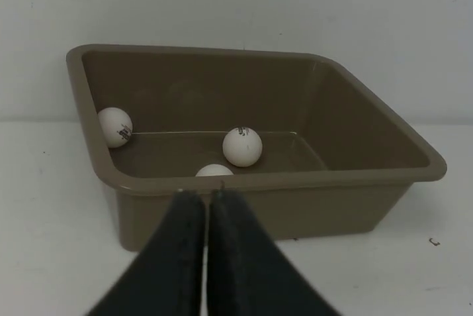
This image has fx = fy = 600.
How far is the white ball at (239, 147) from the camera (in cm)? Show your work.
Physical size: about 3.9 cm
Edges: (222, 147), (262, 147)
Size in the image = 262 - 222 = 40 px
Distance from the camera = focal length * physical size / size in the image = 600 * 3.9 / 40 = 58.5 cm
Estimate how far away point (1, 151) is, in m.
0.559
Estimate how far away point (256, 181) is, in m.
0.425
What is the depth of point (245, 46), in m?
0.633
